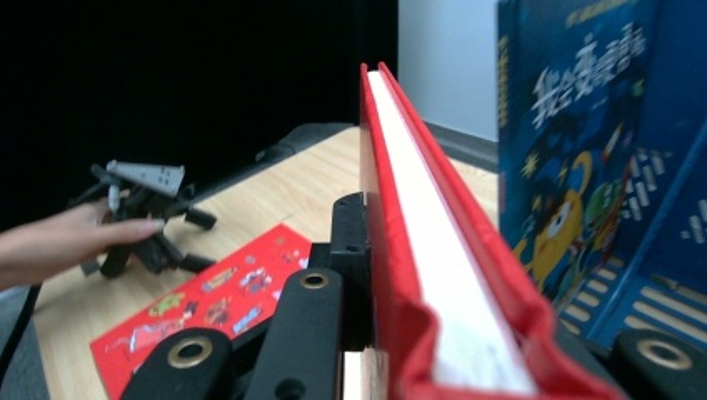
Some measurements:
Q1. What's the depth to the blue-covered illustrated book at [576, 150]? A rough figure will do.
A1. Roughly 268 millimetres.

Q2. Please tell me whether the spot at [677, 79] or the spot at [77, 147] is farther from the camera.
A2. Looks like the spot at [77, 147].

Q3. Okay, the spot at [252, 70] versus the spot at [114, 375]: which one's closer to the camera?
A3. The spot at [114, 375] is nearer.

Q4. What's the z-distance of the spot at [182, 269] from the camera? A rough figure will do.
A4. Around 428 millimetres.

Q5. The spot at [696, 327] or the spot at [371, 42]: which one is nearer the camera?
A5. The spot at [696, 327] is nearer.

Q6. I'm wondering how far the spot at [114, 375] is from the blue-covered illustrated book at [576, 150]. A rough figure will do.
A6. ~434 millimetres

